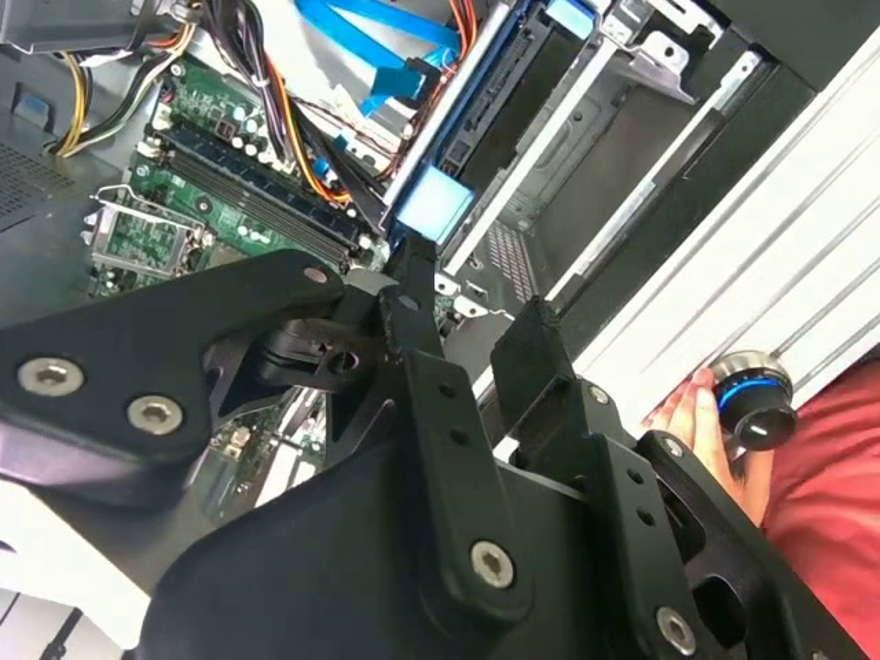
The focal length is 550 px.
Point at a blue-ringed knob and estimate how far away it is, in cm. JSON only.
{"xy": [750, 399], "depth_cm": 41.0}
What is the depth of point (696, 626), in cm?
6.9
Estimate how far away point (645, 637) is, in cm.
6.4
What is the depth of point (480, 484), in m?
0.073
